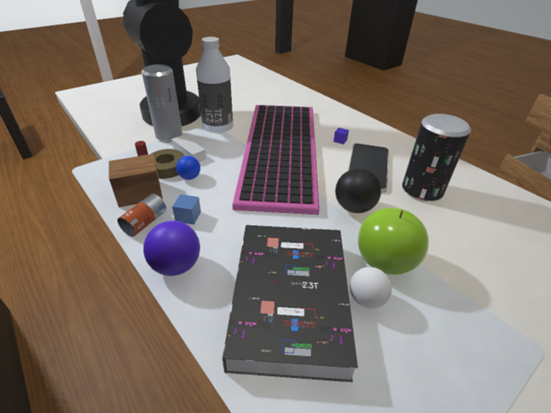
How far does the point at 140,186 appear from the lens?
0.52 m

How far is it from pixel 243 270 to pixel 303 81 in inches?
99.00

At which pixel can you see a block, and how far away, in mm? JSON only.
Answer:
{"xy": [133, 179], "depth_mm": 511}

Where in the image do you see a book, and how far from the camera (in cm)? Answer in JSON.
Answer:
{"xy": [290, 306], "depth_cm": 37.0}

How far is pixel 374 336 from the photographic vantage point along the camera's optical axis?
37.9 centimetres

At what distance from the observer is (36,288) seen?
117.4 centimetres

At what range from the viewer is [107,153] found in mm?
651

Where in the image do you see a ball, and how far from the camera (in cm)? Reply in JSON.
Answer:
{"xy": [172, 248], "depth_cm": 39.3}

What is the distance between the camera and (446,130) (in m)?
0.49

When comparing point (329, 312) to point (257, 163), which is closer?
point (329, 312)

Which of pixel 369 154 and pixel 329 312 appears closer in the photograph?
pixel 329 312

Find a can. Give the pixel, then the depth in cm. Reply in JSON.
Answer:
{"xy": [162, 102], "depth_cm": 63.0}

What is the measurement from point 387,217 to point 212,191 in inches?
11.08

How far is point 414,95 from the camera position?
8.286 ft

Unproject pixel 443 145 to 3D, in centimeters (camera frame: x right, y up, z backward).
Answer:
(23.5, 8.4, -49.5)

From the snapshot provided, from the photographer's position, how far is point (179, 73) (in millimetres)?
704

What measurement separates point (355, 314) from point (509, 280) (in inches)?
8.18

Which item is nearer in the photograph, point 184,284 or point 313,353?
point 313,353

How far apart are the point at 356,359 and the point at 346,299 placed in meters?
0.07

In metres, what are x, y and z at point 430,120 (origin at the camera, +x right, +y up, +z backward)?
(0.223, 0.123, -0.510)

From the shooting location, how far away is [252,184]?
56.2 centimetres
